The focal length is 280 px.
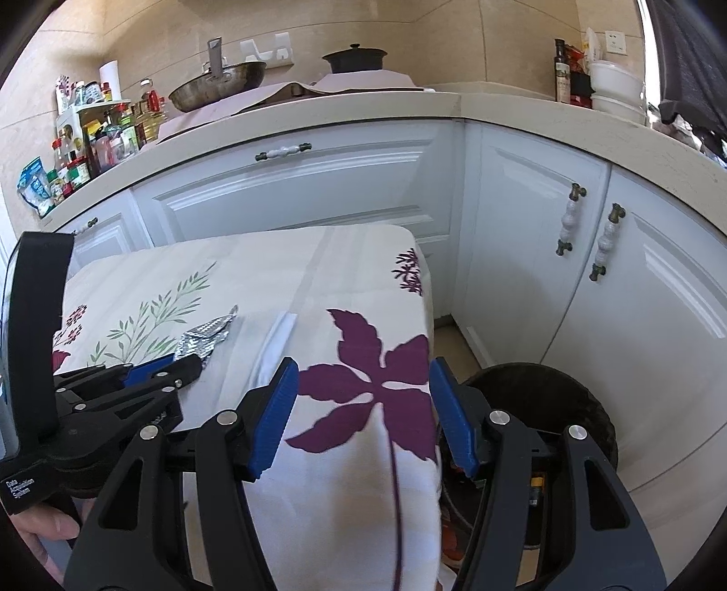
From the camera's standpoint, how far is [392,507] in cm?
10.8

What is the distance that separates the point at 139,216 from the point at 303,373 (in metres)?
0.646

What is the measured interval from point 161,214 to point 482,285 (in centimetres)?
82.5

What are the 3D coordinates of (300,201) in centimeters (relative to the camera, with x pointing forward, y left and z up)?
(59.3, 14.3, 20.5)

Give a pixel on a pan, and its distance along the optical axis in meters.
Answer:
[218, 86], 0.514 meters

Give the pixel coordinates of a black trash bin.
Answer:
[567, 400]

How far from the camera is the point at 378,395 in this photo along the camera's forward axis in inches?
6.44

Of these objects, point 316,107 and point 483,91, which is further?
point 483,91

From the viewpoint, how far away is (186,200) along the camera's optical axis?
0.524 m

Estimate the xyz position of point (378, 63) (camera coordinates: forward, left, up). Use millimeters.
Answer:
(627, -41, 685)

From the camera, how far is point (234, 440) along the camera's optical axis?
2.71 inches

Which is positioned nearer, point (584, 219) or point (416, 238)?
point (584, 219)

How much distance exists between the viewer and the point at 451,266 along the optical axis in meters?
0.808

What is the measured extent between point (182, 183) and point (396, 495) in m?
0.667

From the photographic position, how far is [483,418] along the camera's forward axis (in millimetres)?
78

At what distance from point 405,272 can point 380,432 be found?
157mm

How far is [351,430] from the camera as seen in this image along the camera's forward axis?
0.146 metres

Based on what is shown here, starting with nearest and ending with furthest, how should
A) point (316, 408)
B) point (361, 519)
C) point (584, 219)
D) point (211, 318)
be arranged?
point (361, 519)
point (316, 408)
point (211, 318)
point (584, 219)

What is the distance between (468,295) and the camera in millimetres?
768
